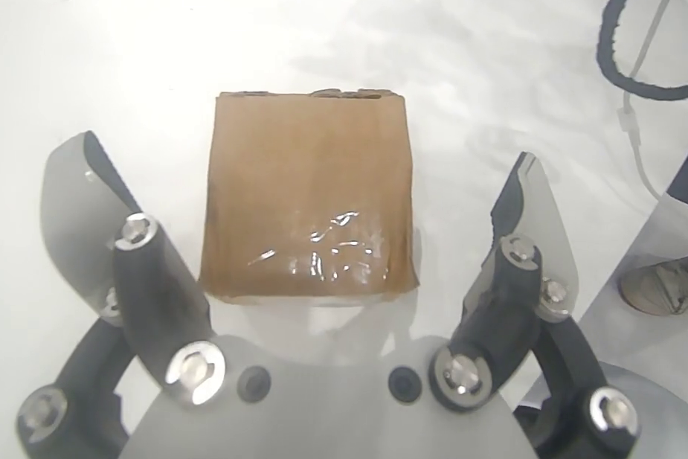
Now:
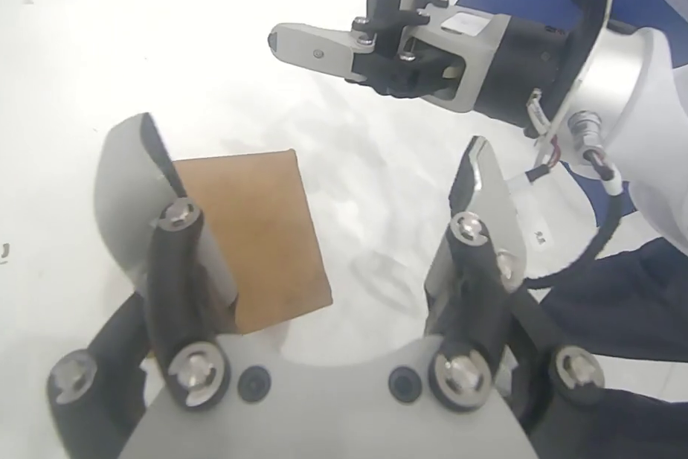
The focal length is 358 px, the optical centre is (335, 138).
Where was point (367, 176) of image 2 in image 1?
[455, 51]
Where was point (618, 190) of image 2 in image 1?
out of view
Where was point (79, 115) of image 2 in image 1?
[151, 82]
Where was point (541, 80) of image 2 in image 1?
out of view
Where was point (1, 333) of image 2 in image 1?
hidden
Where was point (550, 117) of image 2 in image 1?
out of view
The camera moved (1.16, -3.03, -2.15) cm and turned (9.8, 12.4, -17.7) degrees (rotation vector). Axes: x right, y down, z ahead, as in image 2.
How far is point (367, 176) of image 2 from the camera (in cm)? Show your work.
In image 1: (455, 51)
Lens distortion: small
Without the rotation = (455, 51) rotated by (-9.8, -12.4, 17.7) degrees = (383, 142)
Disparity in y = 142 - 176 = -34 px
Pixels from centre = 142 - 138 = 4 px
Depth = (focal length * move down - pixels from centre * move ahead) / disparity = (358 * (-3.03) - 4 * (-2.15)) / (-34) = (-1084.74 - (-8.6)) / (-34) = -1076.14 / (-34) = 31.7 cm
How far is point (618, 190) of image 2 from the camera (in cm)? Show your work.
In image 1: out of view, so can't triangulate
Depth by eye ≈ 14.3 cm
